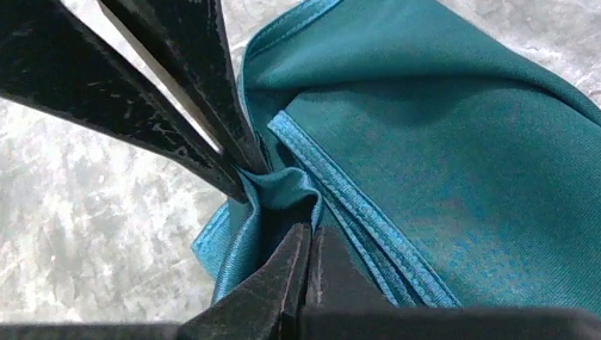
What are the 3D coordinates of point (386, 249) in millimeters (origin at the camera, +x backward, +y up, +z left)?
(-152, -24, -26)

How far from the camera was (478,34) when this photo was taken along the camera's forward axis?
6.14 inches

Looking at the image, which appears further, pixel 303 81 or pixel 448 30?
pixel 303 81

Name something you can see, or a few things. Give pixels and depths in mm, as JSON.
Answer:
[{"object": "napkin", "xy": [538, 198], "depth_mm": 132}]

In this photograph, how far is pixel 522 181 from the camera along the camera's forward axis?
0.446 feet

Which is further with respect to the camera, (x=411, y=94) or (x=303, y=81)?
(x=303, y=81)

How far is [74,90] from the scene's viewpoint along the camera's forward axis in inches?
3.77

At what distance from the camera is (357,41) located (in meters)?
0.179

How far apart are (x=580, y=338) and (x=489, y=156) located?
119mm

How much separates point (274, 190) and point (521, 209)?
72 millimetres

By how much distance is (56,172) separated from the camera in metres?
0.301

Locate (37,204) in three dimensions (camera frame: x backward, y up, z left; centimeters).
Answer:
(-29.6, -1.9, 14.5)

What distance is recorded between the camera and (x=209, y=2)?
0.104 meters

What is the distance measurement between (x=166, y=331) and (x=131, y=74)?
0.254ft

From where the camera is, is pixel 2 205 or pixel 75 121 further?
pixel 2 205

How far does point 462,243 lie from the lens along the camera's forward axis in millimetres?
143

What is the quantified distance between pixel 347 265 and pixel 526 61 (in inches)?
3.17

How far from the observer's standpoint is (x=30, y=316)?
0.252 metres
